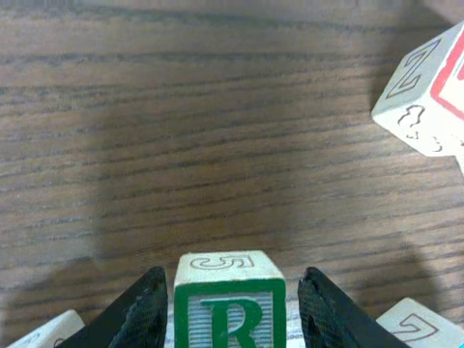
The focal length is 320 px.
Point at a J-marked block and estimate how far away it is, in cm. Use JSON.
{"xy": [230, 283], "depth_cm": 7.5}
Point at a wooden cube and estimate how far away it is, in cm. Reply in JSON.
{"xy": [459, 91], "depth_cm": 9.1}
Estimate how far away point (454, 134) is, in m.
0.096
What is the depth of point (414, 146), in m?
0.119
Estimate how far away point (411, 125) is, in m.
0.107
